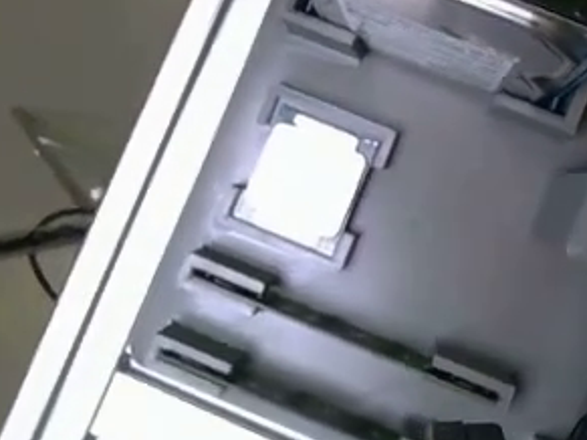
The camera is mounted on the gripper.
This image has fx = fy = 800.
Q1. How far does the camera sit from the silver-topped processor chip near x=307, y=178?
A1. 0.330 m

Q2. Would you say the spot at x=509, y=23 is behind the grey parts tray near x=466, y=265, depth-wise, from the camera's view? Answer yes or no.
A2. no

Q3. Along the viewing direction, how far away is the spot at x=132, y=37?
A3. 1.204 m

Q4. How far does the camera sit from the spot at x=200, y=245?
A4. 0.352 m

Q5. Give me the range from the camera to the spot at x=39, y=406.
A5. 0.374 m

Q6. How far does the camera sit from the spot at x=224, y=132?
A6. 0.351 m

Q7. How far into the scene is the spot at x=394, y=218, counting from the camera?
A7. 0.336 m

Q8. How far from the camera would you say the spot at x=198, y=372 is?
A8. 0.331 m

